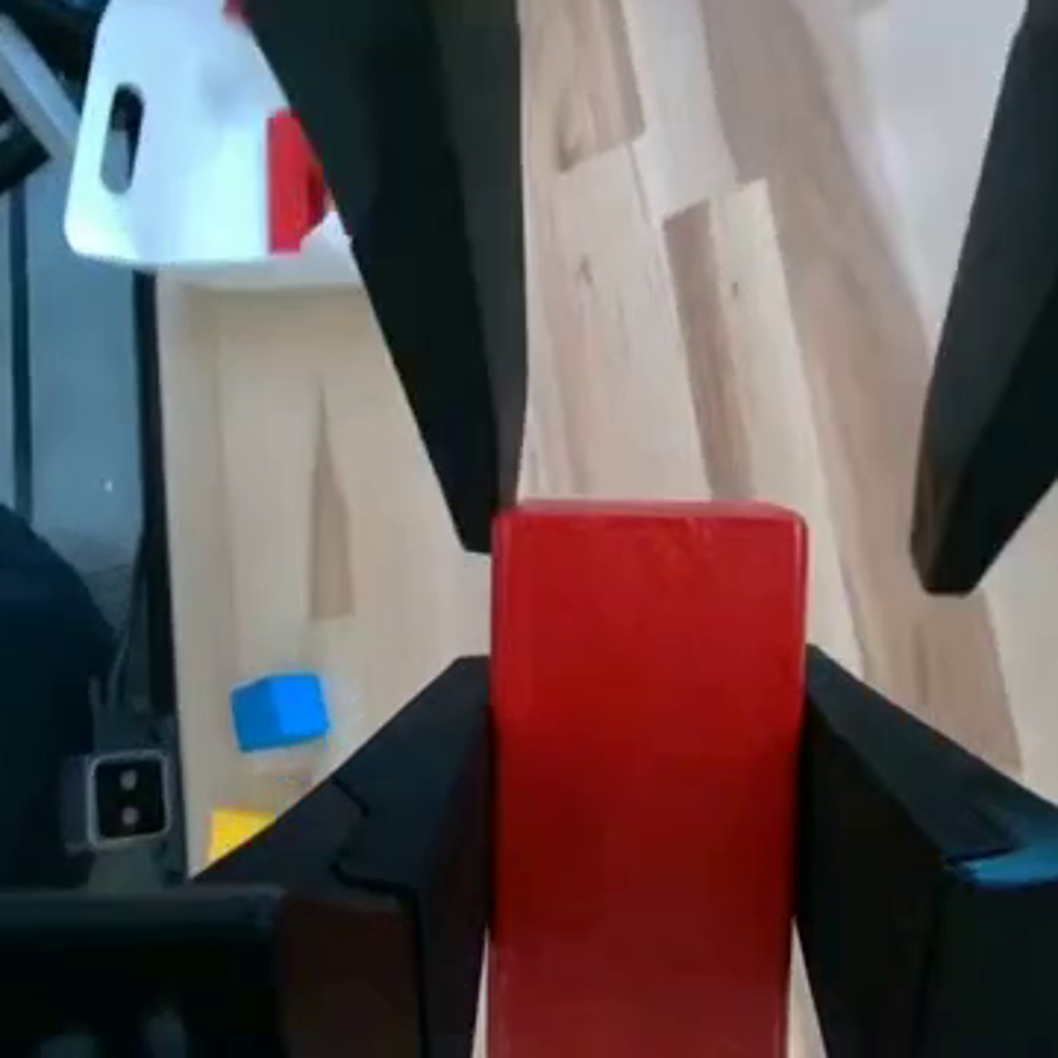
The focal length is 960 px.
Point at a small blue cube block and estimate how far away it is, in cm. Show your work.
Location: (280, 706)
Endpoints: (233, 719), (325, 701)
Apparent size = √((325 − 233)² + (719 − 701)²) = 94 px
True size ≈ 4.3 cm
Distance from the camera = focal length × true size / apparent size = 960 × 4.3 / 94 = 43.9 cm
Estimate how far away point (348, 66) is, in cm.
7.3
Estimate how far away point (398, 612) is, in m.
0.45
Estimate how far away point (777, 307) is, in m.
0.36
